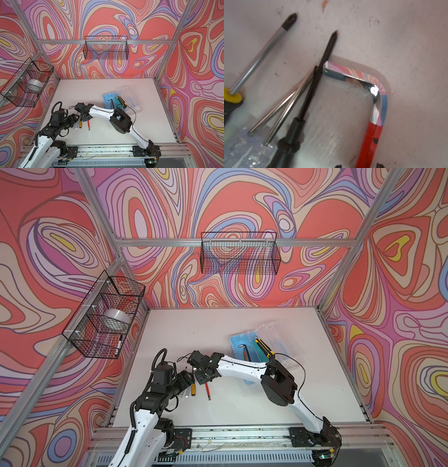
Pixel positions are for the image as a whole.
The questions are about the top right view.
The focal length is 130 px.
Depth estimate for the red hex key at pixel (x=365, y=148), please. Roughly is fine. Roughly 9 cm from the viewpoint.
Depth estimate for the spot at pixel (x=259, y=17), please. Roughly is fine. Roughly 12 cm from the viewpoint.
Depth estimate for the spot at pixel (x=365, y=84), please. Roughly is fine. Roughly 9 cm from the viewpoint.
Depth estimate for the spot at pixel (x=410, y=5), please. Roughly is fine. Roughly 9 cm from the viewpoint.
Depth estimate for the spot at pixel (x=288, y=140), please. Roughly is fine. Roughly 10 cm from the viewpoint.
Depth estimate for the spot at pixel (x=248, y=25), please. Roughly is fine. Roughly 12 cm from the viewpoint.
